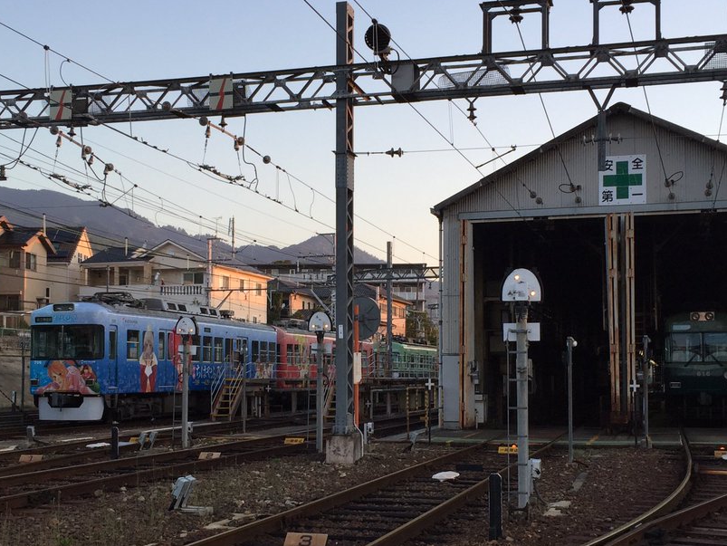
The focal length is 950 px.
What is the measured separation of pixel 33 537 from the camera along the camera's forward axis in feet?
29.8

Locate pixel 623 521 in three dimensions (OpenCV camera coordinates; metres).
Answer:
(2.87, 2.74, 10.33)

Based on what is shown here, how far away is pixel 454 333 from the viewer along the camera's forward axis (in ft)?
84.0

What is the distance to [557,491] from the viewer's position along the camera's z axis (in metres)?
13.1

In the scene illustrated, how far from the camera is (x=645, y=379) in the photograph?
2028 centimetres

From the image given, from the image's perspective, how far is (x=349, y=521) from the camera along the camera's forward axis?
1021 centimetres

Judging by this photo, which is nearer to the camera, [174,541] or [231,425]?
[174,541]

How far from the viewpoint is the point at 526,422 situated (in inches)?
403

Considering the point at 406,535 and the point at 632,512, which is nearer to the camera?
the point at 406,535

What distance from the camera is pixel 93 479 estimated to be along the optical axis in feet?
43.3

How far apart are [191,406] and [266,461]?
14106mm

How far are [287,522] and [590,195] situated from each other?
1772cm

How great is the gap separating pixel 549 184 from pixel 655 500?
14.5 meters

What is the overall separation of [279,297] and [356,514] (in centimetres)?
5917

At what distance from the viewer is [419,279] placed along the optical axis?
46022mm

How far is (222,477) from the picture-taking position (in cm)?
1379

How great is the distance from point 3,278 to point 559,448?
41.5 metres

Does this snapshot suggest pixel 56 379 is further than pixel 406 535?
Yes

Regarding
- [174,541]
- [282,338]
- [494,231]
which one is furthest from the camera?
[282,338]

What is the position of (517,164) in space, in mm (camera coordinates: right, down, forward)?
(4141, -2913, 25631)

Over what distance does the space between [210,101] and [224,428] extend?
36.3ft

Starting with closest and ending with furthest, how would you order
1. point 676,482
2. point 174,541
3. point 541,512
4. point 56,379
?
point 174,541 < point 541,512 < point 676,482 < point 56,379

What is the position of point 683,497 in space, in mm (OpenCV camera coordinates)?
(4205, 2954, 12325)
